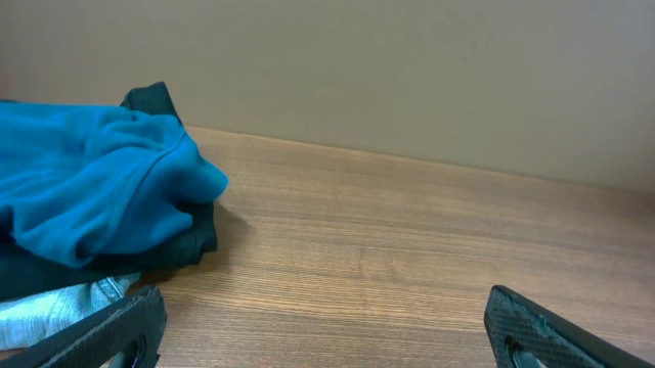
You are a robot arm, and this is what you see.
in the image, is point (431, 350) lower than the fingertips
Yep.
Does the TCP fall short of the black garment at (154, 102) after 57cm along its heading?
Nope.
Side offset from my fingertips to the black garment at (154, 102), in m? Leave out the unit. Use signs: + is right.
-0.198
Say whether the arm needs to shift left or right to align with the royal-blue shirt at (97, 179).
left
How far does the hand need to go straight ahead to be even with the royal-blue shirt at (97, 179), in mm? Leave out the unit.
151
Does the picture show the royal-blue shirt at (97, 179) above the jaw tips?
Yep.
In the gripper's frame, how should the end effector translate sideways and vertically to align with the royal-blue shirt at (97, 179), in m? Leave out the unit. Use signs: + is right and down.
-0.171, 0.032
